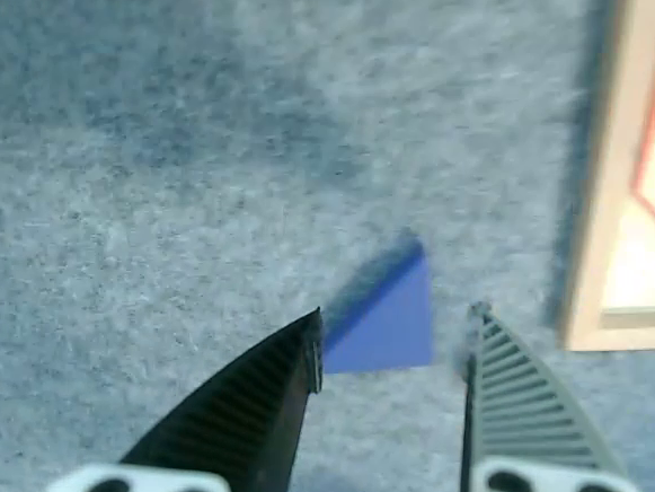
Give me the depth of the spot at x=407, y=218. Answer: about 0.158m
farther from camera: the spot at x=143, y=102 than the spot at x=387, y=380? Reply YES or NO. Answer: NO
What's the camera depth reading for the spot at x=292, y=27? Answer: about 0.132m
